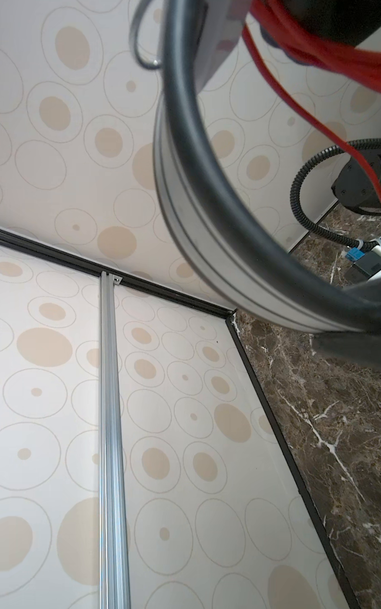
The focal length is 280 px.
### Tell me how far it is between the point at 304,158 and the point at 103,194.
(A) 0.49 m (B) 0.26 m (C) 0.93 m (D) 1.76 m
A

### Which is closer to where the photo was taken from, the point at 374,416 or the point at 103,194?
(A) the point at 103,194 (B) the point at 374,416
B

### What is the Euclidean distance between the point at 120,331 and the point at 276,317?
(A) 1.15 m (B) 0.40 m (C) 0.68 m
C

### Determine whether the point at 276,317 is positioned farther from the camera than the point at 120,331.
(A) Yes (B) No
B

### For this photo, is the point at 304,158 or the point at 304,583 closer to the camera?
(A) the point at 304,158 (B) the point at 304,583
B

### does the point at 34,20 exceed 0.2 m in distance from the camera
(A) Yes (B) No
A

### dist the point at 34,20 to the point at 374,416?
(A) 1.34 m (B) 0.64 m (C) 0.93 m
C

